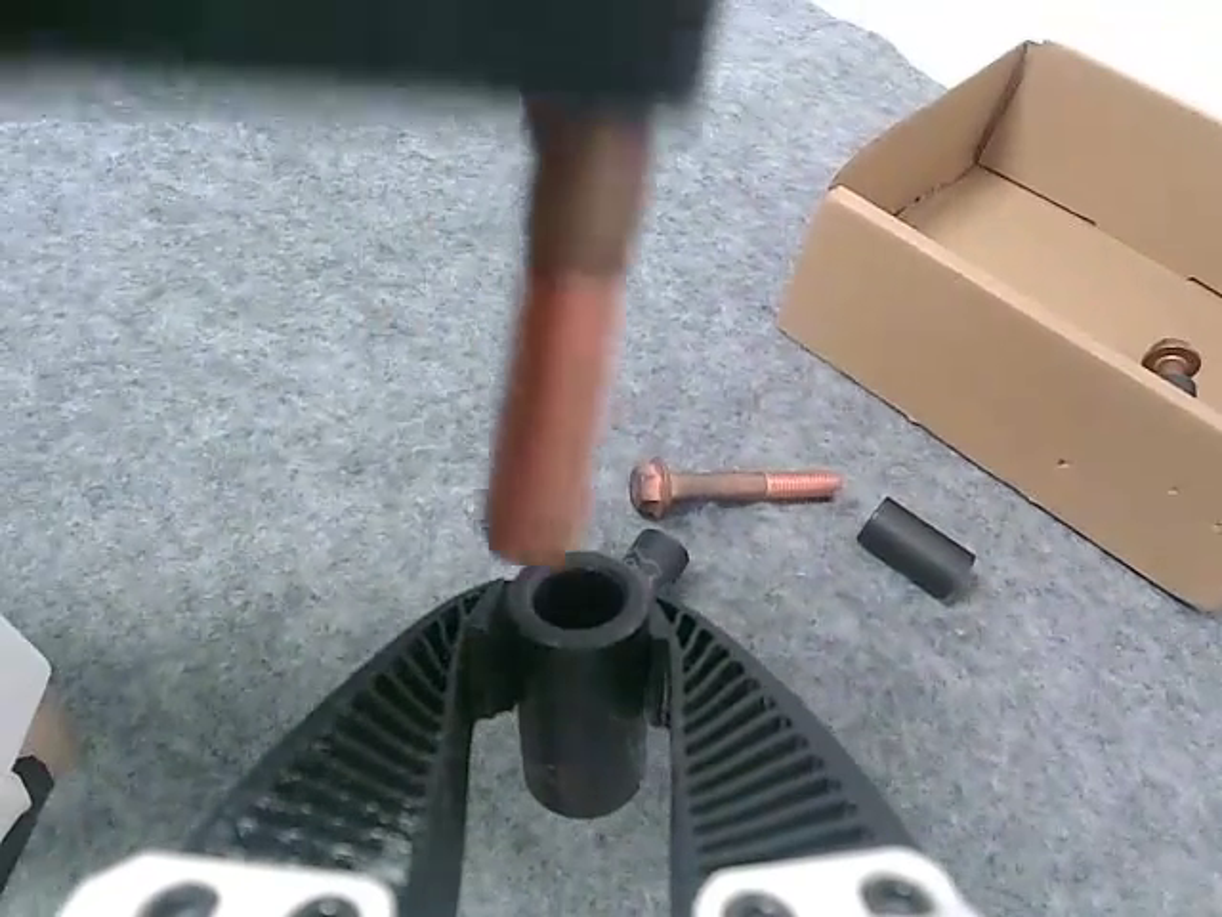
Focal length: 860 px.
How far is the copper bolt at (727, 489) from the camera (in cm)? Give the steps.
Real span ≈ 7.4 cm
Endpoints: (629, 489), (839, 489)
Apparent span = 839 - 629 = 210 px
Depth = focal length · real span / apparent span = 860 · 7.4 / 210 = 30.3 cm
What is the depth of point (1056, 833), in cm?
24.5
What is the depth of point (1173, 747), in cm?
26.5
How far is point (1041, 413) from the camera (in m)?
0.289
